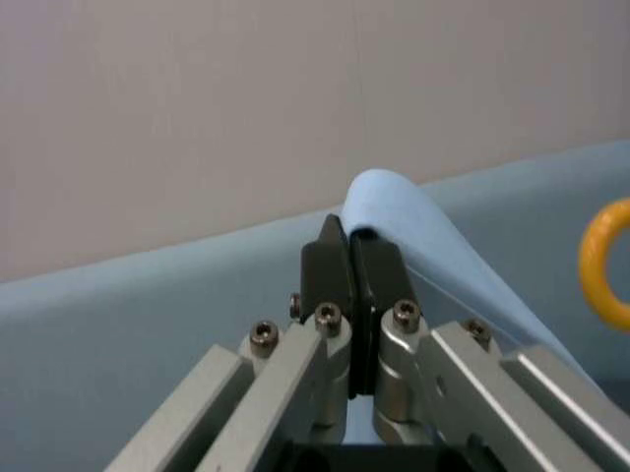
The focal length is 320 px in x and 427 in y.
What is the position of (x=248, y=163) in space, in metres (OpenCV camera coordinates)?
(-0.137, -0.120, 0.684)

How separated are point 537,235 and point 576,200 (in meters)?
0.087

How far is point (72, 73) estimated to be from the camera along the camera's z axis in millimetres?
623

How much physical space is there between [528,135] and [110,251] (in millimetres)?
950

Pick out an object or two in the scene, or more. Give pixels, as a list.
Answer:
- blue shirt (413, 231)

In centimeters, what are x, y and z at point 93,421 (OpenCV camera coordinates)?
(-47.2, 29.5, 68.0)

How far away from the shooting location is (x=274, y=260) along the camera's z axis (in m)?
0.637

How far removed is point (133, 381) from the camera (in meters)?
0.679

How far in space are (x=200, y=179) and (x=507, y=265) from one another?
668 millimetres

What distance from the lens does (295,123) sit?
67.4cm

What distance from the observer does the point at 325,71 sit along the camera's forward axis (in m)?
0.653

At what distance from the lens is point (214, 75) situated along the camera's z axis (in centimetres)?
63.7

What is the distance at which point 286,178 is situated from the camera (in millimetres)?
698

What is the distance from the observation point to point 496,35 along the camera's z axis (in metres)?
0.653

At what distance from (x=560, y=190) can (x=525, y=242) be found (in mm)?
100
